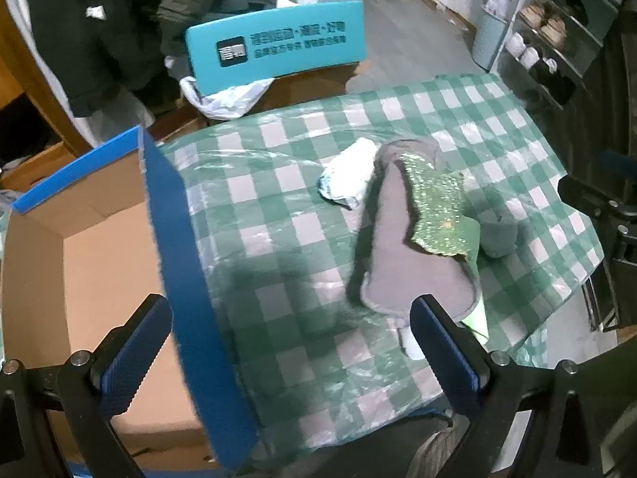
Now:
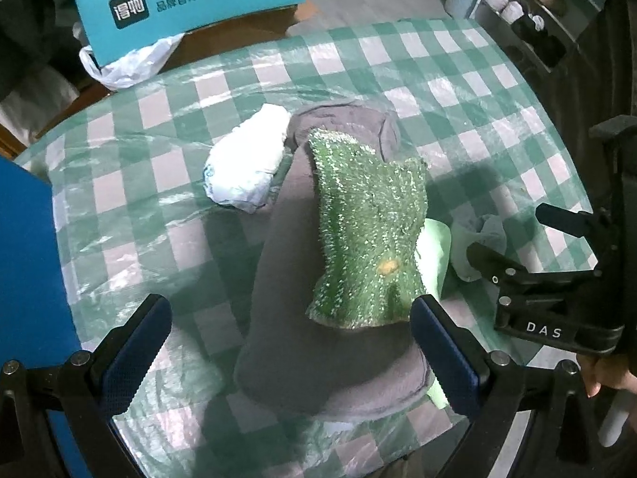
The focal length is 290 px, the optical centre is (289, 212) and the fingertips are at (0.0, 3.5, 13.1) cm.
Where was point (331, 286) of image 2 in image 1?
[424, 225]
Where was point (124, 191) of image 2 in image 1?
[255, 189]
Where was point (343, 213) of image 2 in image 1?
[424, 193]
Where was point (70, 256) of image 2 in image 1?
[208, 232]
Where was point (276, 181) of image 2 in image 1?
[369, 188]
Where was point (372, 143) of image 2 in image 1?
[431, 163]
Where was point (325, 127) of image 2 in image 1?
[407, 151]
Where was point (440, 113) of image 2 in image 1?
[469, 148]
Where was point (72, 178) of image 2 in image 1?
[208, 175]
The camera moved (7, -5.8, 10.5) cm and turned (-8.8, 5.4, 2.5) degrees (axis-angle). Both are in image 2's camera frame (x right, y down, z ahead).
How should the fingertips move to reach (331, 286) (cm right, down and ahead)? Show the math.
Match in image 1: (424, 225)
Lens distortion: small
Without the rotation = (424, 225) rotated by (8.8, -5.4, -2.5) degrees = (392, 176)
Parallax in y = 176 - 286 = -110 px
Pixels from centre = 176 - 212 = -36 px
Depth = (focal length * move down - pixels from centre * move ahead) / parallax = (290 * (-5.8) - (-36) * 10.5) / (-110) = (-1682 - (-378)) / (-110) = -1304 / (-110) = 11.9 cm
Right of the camera = (x - centre x) * depth / focal length = (331 - 289) * 11.9 / 290 = 1.7 cm
Down from the camera = (y - centre y) * depth / focal length = (286 - 212) * 11.9 / 290 = 3.0 cm
From the fingertips = (right, down, depth) - fingertips = (1.7, 3.0, 11.9) - (0.0, 3.5, 13.1) = (1.7, -0.5, -1.2) cm
Is that point where the fingertips would close? yes
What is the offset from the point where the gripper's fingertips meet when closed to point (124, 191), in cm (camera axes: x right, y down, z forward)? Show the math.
Match in image 1: (255, 189)
Lens distortion: too large to triangulate
Estimated depth ≈ 22.3 cm
Right of the camera ≈ -14.3 cm
Down from the camera ≈ -1.8 cm
From the fingertips = (right, down, depth) - fingertips = (-14.3, -1.8, 22.3) - (0.0, 3.5, 13.1) = (-14.3, -5.3, 9.2) cm
Is that point where the fingertips would close? no
